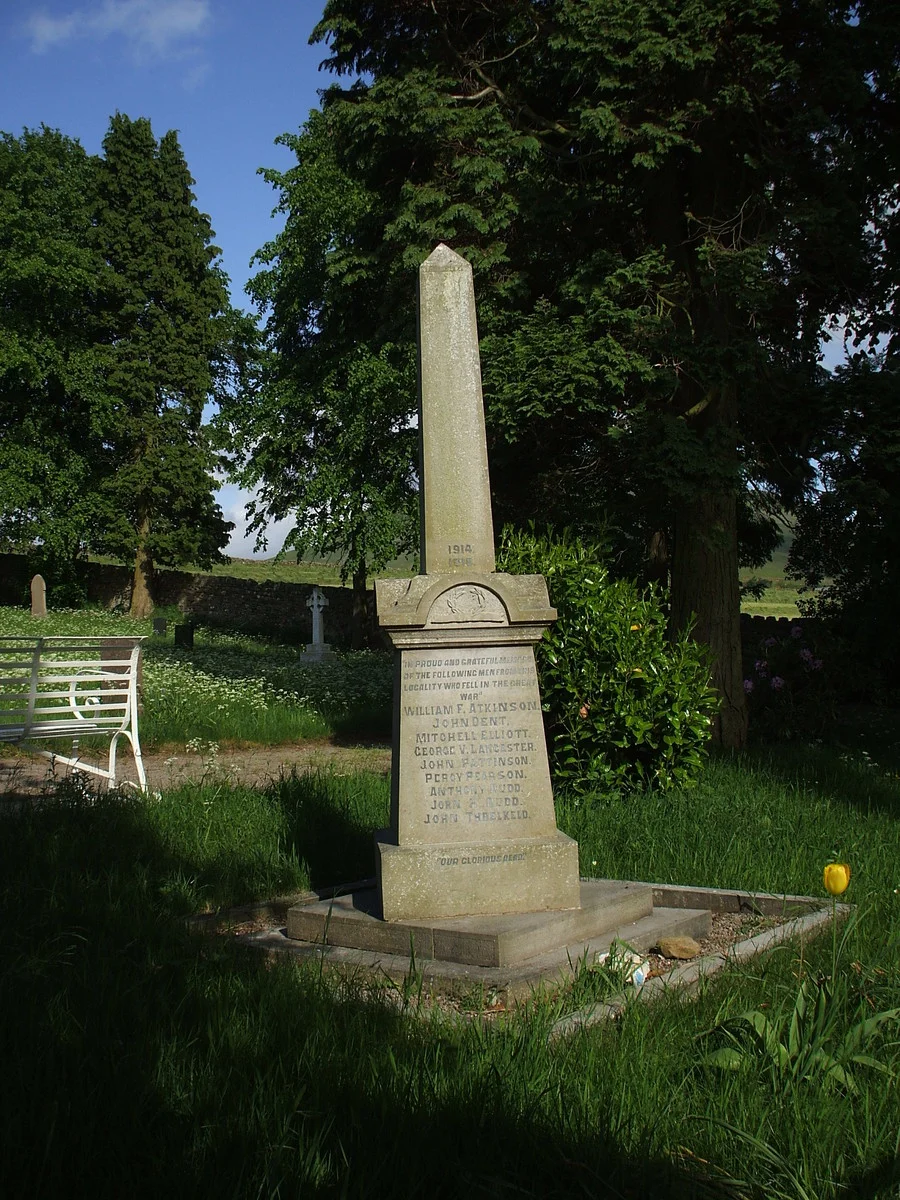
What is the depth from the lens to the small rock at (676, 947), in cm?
452.3
